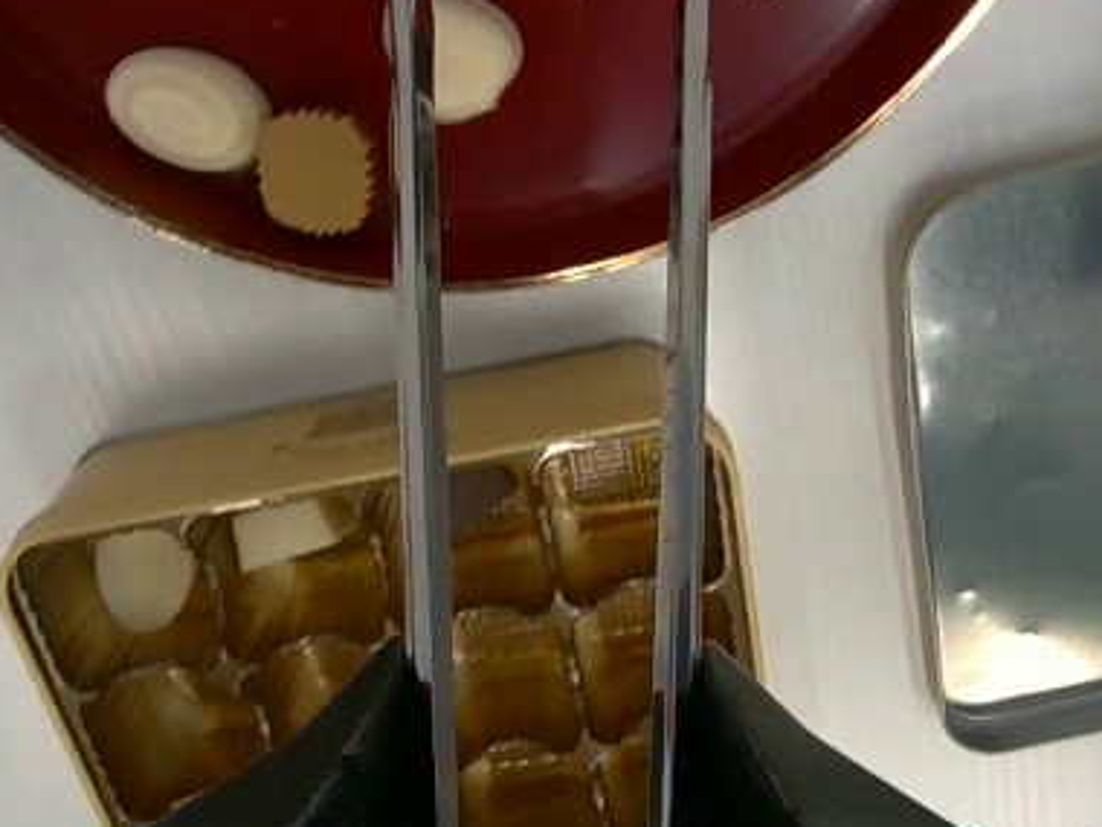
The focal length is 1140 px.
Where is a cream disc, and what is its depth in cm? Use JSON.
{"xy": [187, 105], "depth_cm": 26.4}
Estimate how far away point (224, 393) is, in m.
0.313
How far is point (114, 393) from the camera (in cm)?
31.0
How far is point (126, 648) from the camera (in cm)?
30.3
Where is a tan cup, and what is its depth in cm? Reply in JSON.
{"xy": [317, 172], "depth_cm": 26.8}
